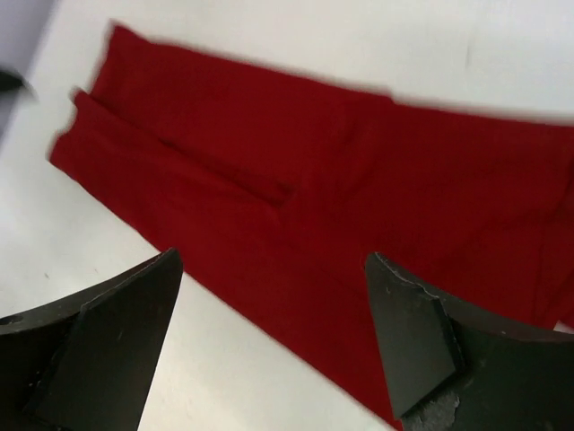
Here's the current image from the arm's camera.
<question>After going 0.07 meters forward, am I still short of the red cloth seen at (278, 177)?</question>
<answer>Yep.</answer>
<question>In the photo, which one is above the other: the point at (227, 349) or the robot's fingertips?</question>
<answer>The robot's fingertips.</answer>
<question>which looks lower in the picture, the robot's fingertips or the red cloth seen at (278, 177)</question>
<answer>The robot's fingertips.</answer>
